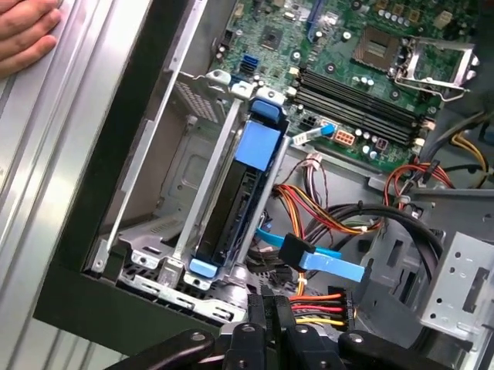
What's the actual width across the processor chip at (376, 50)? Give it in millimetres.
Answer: 40 millimetres, roughly.
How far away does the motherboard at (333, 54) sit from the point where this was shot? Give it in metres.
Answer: It's 0.325 metres away.
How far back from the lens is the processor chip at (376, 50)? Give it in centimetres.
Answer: I'd say 32.3 centimetres.
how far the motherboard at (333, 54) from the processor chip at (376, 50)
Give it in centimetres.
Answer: They're about 4.5 centimetres apart.
